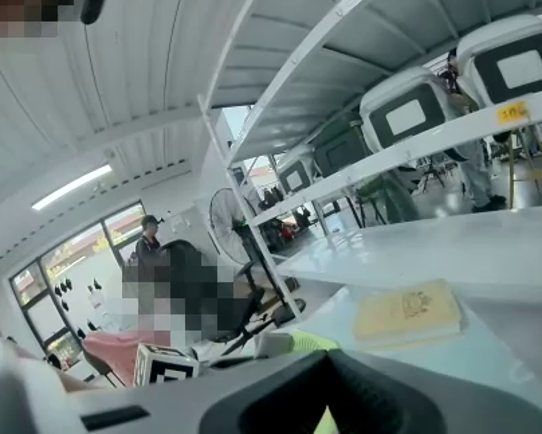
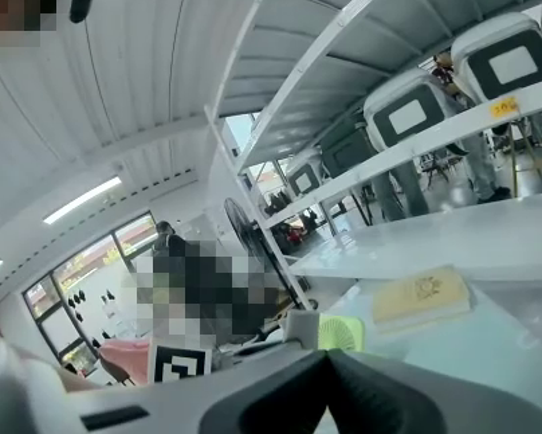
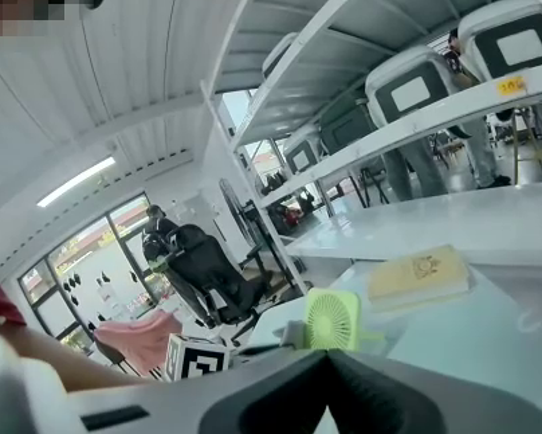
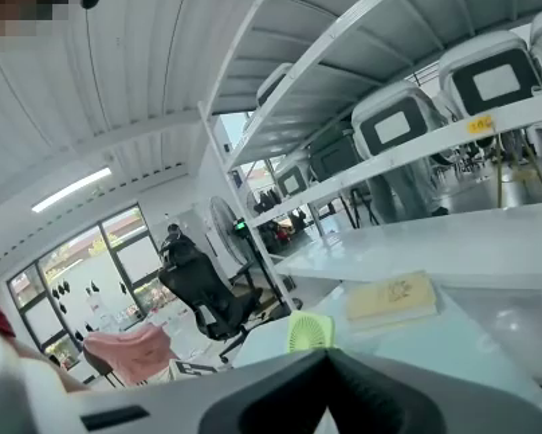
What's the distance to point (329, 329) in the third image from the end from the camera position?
The camera is 323 millimeters from point (329, 329) in the third image from the end.

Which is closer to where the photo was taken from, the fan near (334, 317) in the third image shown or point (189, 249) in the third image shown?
The fan near (334, 317) in the third image shown sits closer.

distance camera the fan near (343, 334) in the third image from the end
The depth is 292 millimeters.

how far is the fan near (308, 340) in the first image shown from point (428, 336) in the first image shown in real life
My estimate is 231 millimeters.

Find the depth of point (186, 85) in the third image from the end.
Depth: 2269 millimeters.

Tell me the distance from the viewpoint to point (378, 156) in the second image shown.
I'd say 531 millimeters.

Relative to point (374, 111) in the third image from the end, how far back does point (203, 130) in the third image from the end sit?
That's about 2398 millimeters.

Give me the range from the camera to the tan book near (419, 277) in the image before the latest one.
Estimated at 332 millimeters.

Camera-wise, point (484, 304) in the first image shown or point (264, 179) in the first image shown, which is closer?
It's point (484, 304) in the first image shown.

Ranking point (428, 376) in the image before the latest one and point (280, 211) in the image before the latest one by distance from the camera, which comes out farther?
The more distant is point (280, 211) in the image before the latest one.

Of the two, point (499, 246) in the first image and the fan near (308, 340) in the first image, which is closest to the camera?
I'd say the fan near (308, 340) in the first image.

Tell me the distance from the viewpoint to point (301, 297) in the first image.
The camera is 2272 millimeters from point (301, 297) in the first image.

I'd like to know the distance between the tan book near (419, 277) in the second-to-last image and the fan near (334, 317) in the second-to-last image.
Around 213 millimeters.

